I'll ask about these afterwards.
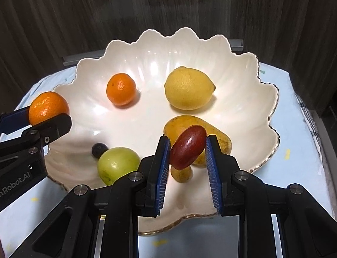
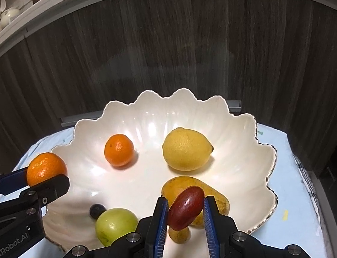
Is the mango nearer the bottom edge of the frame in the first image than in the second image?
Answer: no
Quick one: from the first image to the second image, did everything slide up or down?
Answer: down
